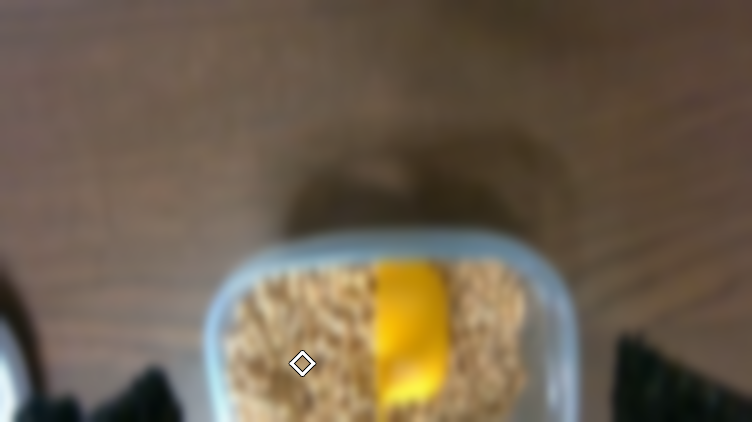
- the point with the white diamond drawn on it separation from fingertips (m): 0.114
